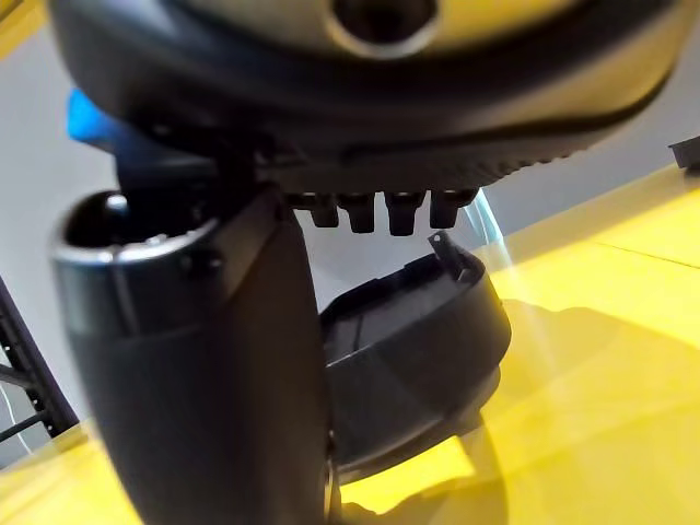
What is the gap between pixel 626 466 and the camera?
10.2 centimetres

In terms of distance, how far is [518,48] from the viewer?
0.136 ft

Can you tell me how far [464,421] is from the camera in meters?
0.138

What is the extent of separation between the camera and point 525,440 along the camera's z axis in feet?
0.428

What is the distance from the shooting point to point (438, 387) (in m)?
0.124

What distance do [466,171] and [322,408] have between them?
6.3 centimetres

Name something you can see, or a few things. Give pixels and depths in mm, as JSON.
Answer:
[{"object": "housing", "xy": [421, 361], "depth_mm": 124}]

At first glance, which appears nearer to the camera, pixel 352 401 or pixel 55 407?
pixel 352 401

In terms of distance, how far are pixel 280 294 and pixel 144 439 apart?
0.097 feet

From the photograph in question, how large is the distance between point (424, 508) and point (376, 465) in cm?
2.1

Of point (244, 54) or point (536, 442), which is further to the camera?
point (536, 442)

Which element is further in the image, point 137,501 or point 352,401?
point 352,401

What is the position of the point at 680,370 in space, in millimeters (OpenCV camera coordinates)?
(131, 40, 131)

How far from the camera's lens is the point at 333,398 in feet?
0.382

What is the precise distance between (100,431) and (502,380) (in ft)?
0.565

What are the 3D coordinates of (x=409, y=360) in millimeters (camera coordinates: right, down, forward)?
(20, 34, 123)

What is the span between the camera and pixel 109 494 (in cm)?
21.8

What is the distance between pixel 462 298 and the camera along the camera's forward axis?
134mm
